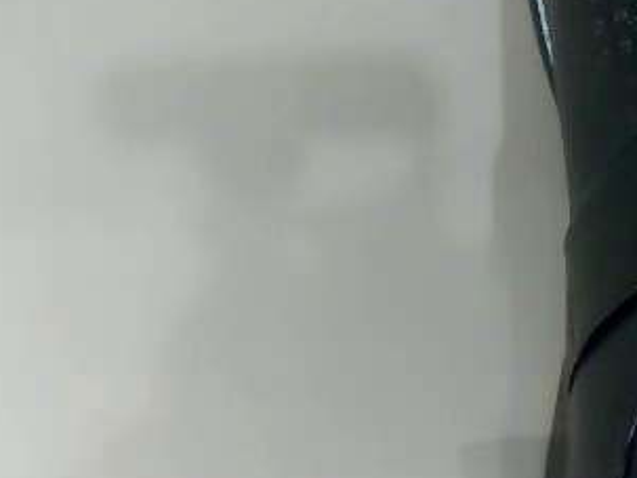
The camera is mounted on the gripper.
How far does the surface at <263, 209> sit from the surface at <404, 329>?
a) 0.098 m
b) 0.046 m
b) 0.046 m
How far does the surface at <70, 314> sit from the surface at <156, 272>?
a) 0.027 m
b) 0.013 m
a) 0.027 m
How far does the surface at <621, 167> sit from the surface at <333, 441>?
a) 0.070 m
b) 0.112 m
b) 0.112 m
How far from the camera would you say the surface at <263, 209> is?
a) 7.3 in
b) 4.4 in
a) 7.3 in
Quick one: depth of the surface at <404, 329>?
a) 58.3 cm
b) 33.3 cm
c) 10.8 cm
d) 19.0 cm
d) 19.0 cm
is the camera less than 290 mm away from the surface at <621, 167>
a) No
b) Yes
b) Yes
